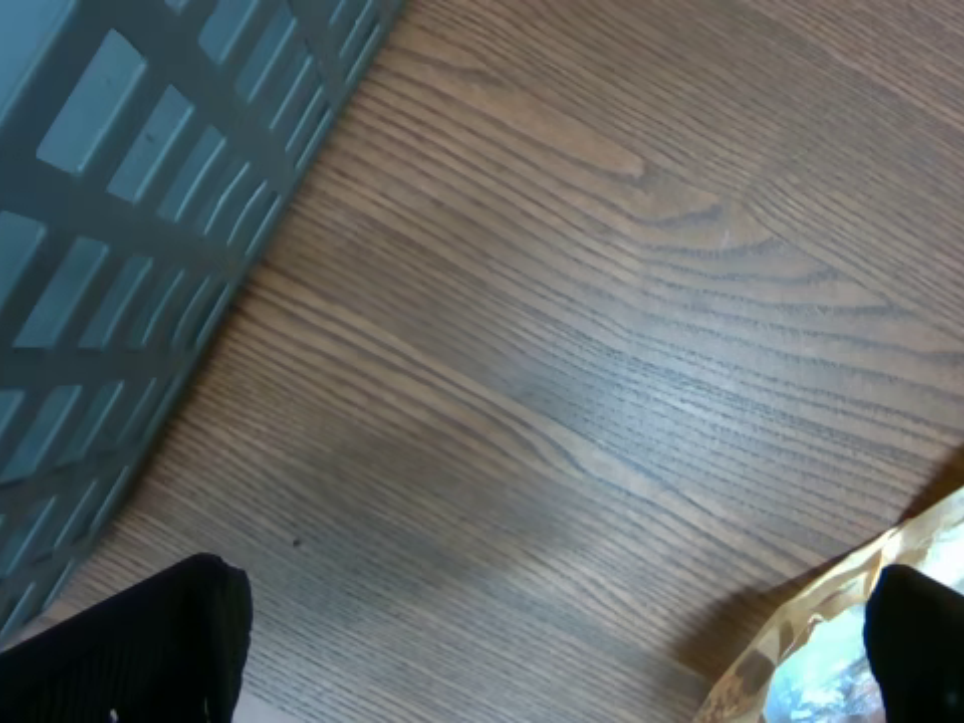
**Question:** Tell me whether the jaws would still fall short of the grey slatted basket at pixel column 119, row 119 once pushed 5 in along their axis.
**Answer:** no

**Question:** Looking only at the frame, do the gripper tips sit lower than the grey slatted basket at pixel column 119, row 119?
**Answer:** yes

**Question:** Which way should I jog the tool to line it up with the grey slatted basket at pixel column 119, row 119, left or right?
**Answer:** left

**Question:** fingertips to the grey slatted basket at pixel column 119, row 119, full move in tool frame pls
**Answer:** left by 3.4 in; up by 2.3 in; forward by 2.7 in

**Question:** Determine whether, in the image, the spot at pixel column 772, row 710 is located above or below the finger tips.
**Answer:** below

